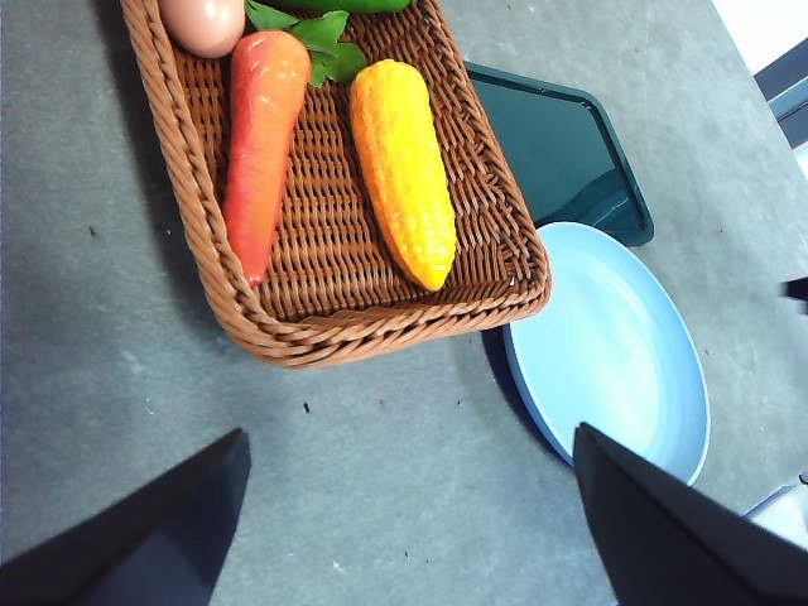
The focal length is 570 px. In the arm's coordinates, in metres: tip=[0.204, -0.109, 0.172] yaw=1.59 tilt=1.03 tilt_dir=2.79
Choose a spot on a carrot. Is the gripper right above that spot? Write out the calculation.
Carrot: at (270, 68)
Going straight down, the gripper lands at: (218, 553)
Offset right in the image ≈ -0.031 m (as if seen from straight overhead; perspective puts the point's pixel right of the landing spot)
Offset up in the image ≈ 0.216 m
Image right, in the arm's axes = (cos(yaw), sin(yaw)) = (cos(1.59), sin(1.59)) = (-0.019, 1.000)
Image up, in the arm's axes = (-sin(yaw), cos(yaw)) = (-1.000, -0.019)
Move = offset right * image right + offset up * image up = -0.031 * (-0.019, 1.000) + 0.216 * (-1.000, -0.019) = (-0.215, -0.035) m
Target = tip + move = (0.204, -0.109) + (-0.215, -0.035) = (-0.011, -0.144) m
Length of the move = sqrt((-0.215)^2 + (-0.035)^2) = 0.218 m
Lined up (within 0.02 m)? 0.218 >= 0.02, so no
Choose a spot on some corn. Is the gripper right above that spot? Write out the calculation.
Corn: at (392, 114)
Going straight down, the gripper lands at: (218, 553)
Offset right in the image ≈ 0.037 m
Offset up in the image ≈ 0.221 m
Image right, in the arm's axes = (cos(yaw), sin(yaw)) = (cos(1.59), sin(1.59)) = (-0.019, 1.000)
Image up, in the arm's axes = (-sin(yaw), cos(yaw)) = (-1.000, -0.019)
Move = offset right * image right + offset up * image up = 0.037 * (-0.019, 1.000) + 0.221 * (-1.000, -0.019) = (-0.222, 0.033) m
Target = tip + move = (0.204, -0.109) + (-0.222, 0.033) = (-0.018, -0.076) m
Length of the move = sqrt((-0.222)^2 + 0.033^2) = 0.224 m
Lined up (within 0.02 m)? 0.224 >= 0.02, so no
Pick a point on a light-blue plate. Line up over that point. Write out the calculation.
Light-blue plate: at (607, 359)
Going straight down, the gripper lands at: (218, 553)
Offset right in the image ≈ 0.262 m
Offset up in the image ≈ 0.157 m
Image right, in the arm's axes = (cos(yaw), sin(yaw)) = (cos(1.59), sin(1.59)) = (-0.019, 1.000)
Image up, in the arm's axes = (-sin(yaw), cos(yaw)) = (-1.000, -0.019)
Move = offset right * image right + offset up * image up = 0.262 * (-0.019, 1.000) + 0.157 * (-1.000, -0.019) = (-0.162, 0.259) m
Target = tip + move = (0.204, -0.109) + (-0.162, 0.259) = (0.042, 0.150) m
Length of the move = sqrt((-0.162)^2 + 0.259^2) = 0.305 m
Lined up to begin with (within 0.02 m)? 0.305 >= 0.02, so no
